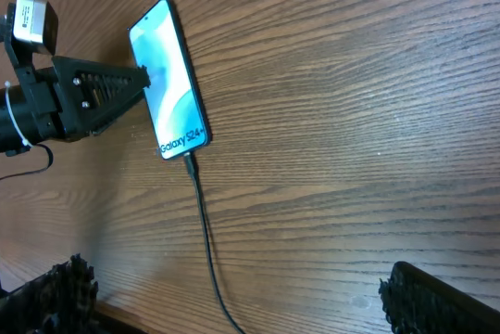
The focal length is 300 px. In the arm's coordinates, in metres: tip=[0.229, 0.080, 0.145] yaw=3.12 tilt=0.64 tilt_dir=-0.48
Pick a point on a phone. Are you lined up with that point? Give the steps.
Phone: at (174, 101)
Going straight down, the gripper lands at: (363, 186)
Offset right in the picture ≈ -0.192 m
Offset up in the picture ≈ 0.066 m
Picture right, in the arm's axes = (cos(yaw), sin(yaw)) = (cos(3.12), sin(3.12)) = (-1.000, 0.022)
Picture up, in the arm's axes = (-sin(yaw), cos(yaw)) = (-0.022, -1.000)
Move = offset right × picture right + offset up × picture up = -0.192 × (-1.000, 0.022) + 0.066 × (-0.022, -1.000) = (0.191, -0.070) m
Goal = tip + move = (0.229, 0.080) + (0.191, -0.070) = (0.420, 0.010) m
Distance to move = √(0.191² + (-0.070)²) = 0.203 m
Lined up (within 0.02 m)? 0.203 ≥ 0.02, so no
